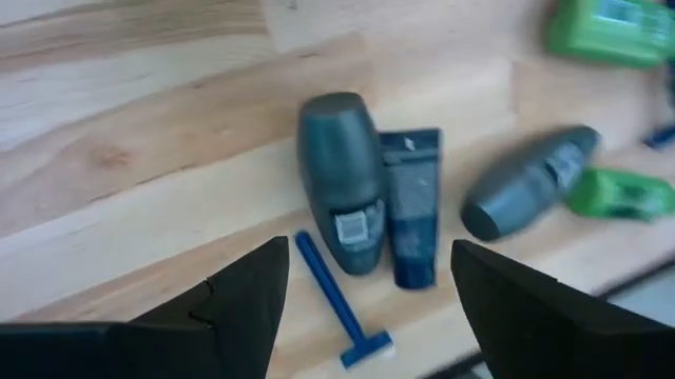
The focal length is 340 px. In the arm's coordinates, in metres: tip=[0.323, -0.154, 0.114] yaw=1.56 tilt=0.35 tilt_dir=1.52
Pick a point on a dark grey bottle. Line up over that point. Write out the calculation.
Dark grey bottle: at (339, 140)
Where the gripper would land: (313, 184)
Gap right in the image ~ 0.012 m
Gap up in the image ~ 0.022 m
Image right, in the arm's axes = (cos(yaw), sin(yaw)) = (cos(1.56), sin(1.56)) = (0.011, 1.000)
Image up, in the arm's axes = (-sin(yaw), cos(yaw)) = (-1.000, 0.011)
Move = gap right * image right + gap up * image up = 0.012 * (0.011, 1.000) + 0.022 * (-1.000, 0.011) = (-0.022, 0.012) m
Goal = tip + move = (0.323, -0.154) + (-0.022, 0.012) = (0.301, -0.142) m
Length of the move = sqrt((-0.022)**2 + 0.012**2) = 0.025 m
Lined up before moving (within 0.02 m)? 0.025 >= 0.02, so no
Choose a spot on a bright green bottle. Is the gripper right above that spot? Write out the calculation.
Bright green bottle: at (613, 194)
Where the gripper would land: (313, 184)
Gap right in the image ~ 0.223 m
Gap up in the image ~ -0.033 m
Image right, in the arm's axes = (cos(yaw), sin(yaw)) = (cos(1.56), sin(1.56)) = (0.011, 1.000)
Image up, in the arm's axes = (-sin(yaw), cos(yaw)) = (-1.000, 0.011)
Move = gap right * image right + gap up * image up = 0.223 * (0.011, 1.000) + (-0.033) * (-1.000, 0.011) = (0.035, 0.223) m
Goal = tip + move = (0.323, -0.154) + (0.035, 0.223) = (0.358, 0.069) m
Length of the move = sqrt(0.035**2 + 0.223**2) = 0.226 m
Lined up (within 0.02 m)? 0.226 >= 0.02, so no
